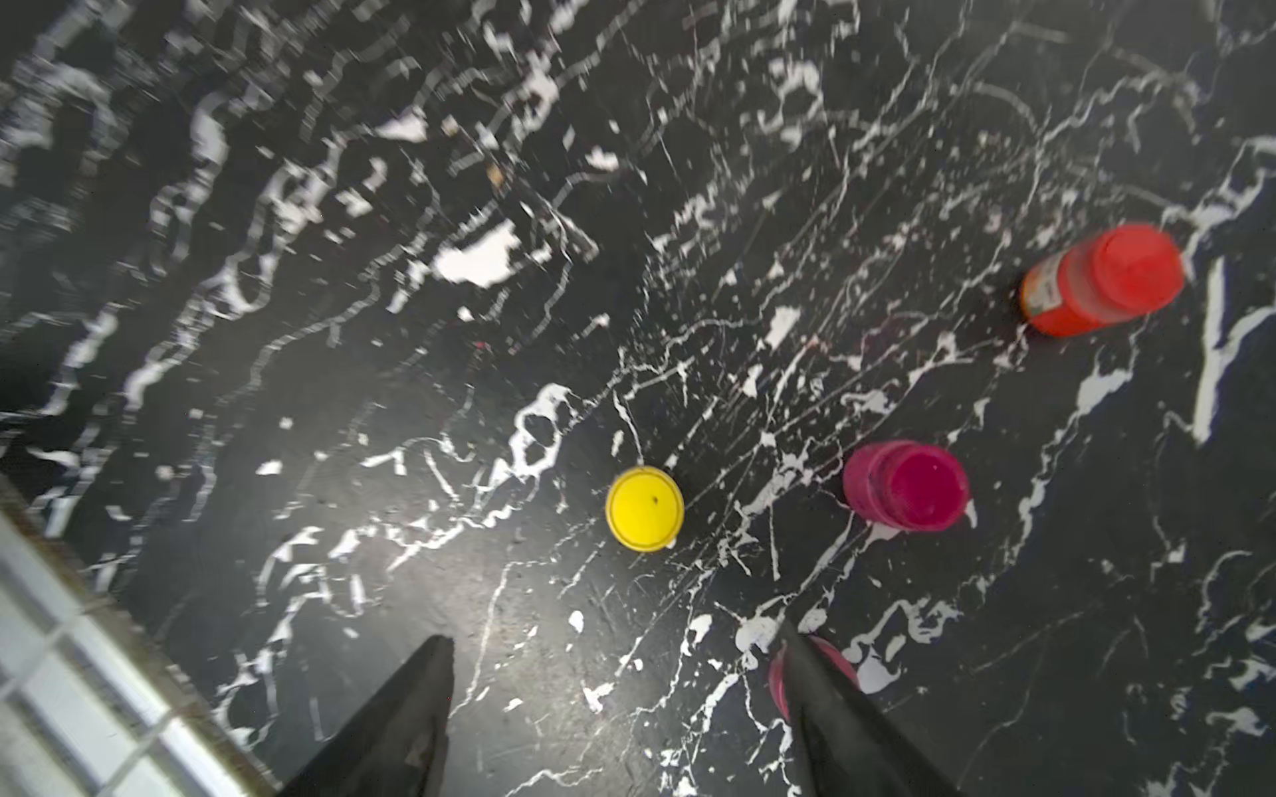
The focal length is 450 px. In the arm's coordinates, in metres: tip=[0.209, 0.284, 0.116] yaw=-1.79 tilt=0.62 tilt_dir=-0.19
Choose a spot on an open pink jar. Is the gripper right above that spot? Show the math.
Open pink jar: at (904, 485)
Going straight down, the gripper lands at: (627, 564)
Gap right in the image: about 0.104 m
Gap up in the image: about 0.033 m
Image right, in the arm's axes = (cos(yaw), sin(yaw)) = (cos(-1.79), sin(-1.79)) = (-0.217, -0.976)
Image up, in the arm's axes = (-sin(yaw), cos(yaw)) = (0.976, -0.217)
Move = gap right * image right + gap up * image up = 0.104 * (-0.217, -0.976) + 0.033 * (0.976, -0.217) = (0.010, -0.109) m
Target = tip + move = (0.209, 0.284) + (0.010, -0.109) = (0.219, 0.175) m
Length of the move = sqrt(0.010^2 + (-0.109)^2) = 0.109 m
Lined up (within 0.02 m)? 0.109 >= 0.02, so no
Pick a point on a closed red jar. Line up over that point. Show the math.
Closed red jar: at (1104, 278)
Going straight down, the gripper lands at: (627, 564)
Gap right in the image: about 0.185 m
Gap up in the image: about 0.108 m
Image right, in the arm's axes = (cos(yaw), sin(yaw)) = (cos(-1.79), sin(-1.79)) = (-0.217, -0.976)
Image up, in the arm's axes = (-sin(yaw), cos(yaw)) = (0.976, -0.217)
Move = gap right * image right + gap up * image up = 0.185 * (-0.217, -0.976) + 0.108 * (0.976, -0.217) = (0.065, -0.204) m
Target = tip + move = (0.209, 0.284) + (0.065, -0.204) = (0.274, 0.080) m
Length of the move = sqrt(0.065^2 + (-0.204)^2) = 0.214 m
Lined up before the move (within 0.02 m)? 0.214 >= 0.02, so no
